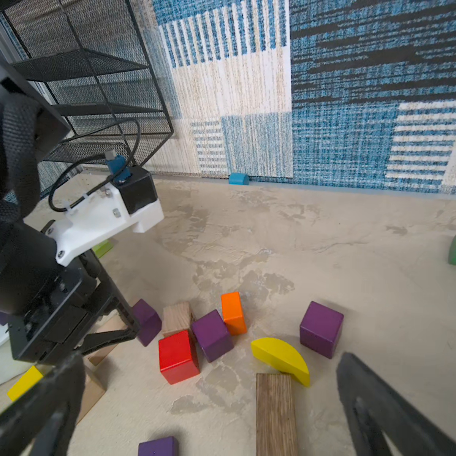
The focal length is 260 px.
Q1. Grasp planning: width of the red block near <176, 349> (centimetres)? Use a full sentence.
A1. The breadth of the red block near <176, 349> is about 3.4 cm.

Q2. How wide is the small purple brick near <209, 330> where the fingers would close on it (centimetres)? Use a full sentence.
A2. In reality, the small purple brick near <209, 330> is 2.9 cm wide.

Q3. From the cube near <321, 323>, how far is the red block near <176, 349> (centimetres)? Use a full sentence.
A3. A string stretched from the cube near <321, 323> to the red block near <176, 349> would measure 13.4 cm.

